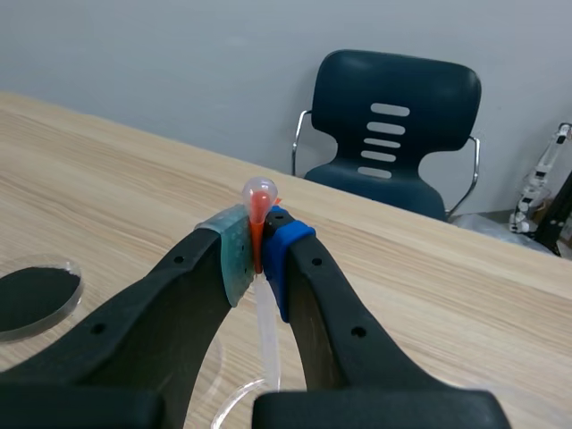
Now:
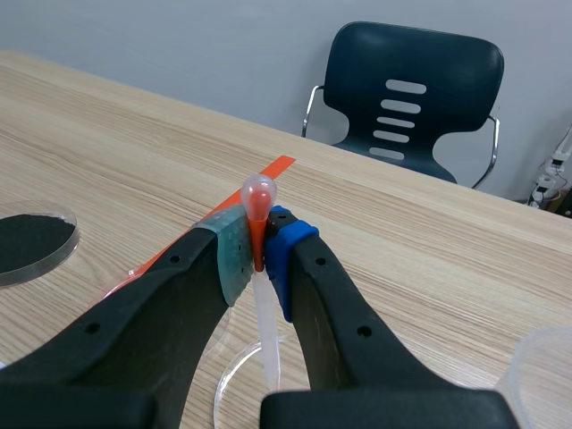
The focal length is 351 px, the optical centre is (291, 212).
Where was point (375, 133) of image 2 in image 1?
[363, 153]
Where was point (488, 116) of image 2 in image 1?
[469, 136]
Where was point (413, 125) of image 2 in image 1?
[399, 145]
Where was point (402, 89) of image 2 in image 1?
[387, 112]
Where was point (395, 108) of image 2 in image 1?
[381, 130]
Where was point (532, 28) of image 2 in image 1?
[508, 50]
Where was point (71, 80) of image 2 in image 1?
[69, 122]
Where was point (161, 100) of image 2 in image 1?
[155, 140]
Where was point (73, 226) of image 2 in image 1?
[78, 277]
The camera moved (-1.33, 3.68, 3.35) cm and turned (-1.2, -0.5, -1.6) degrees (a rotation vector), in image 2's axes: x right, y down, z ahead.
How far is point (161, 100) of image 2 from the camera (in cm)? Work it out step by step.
Same point in image 1: (155, 140)
Lens distortion: small
With the camera's turn undone = (155, 140) rotated by (1.2, 0.5, 1.6) degrees = (160, 129)
Parallax in y = 129 − 100 = 29 px
Pixels from centre = 129 − 212 = -83 px
Depth = (focal length × move down − pixels from centre × move ahead) ÷ parallax = (351 × 3.68 − (-83) × 3.35) ÷ 29 = (1291.68 − (-278.05)) ÷ 29 = 1569.73 ÷ 29 = 54.1 cm
